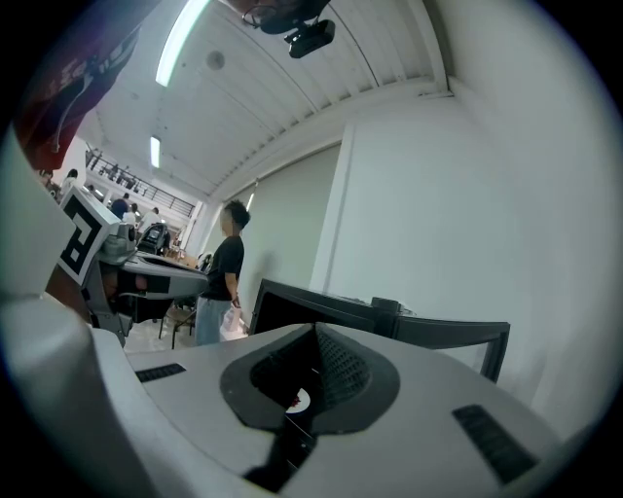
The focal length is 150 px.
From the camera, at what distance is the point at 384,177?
2.695ft

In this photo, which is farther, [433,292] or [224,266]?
[224,266]

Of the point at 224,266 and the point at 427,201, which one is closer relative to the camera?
the point at 427,201

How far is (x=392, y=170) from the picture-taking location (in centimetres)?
80.4

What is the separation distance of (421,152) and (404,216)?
522 mm

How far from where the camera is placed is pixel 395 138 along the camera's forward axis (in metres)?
0.882

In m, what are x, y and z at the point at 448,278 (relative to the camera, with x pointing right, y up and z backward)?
(0.528, -0.113, -0.455)

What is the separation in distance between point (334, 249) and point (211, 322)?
1.058m

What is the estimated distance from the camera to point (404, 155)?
787mm

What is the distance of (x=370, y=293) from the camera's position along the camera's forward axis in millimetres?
628

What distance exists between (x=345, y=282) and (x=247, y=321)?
133.2cm

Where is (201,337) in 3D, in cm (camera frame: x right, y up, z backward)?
(-87.0, -67.8, -86.1)

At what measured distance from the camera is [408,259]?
0.583 meters

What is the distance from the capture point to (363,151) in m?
1.028

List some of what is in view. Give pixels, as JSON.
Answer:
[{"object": "fridge", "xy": [311, 303]}]

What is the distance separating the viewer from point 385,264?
0.638m

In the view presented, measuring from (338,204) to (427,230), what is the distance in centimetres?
55.4

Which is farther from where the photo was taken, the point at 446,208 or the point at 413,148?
the point at 413,148
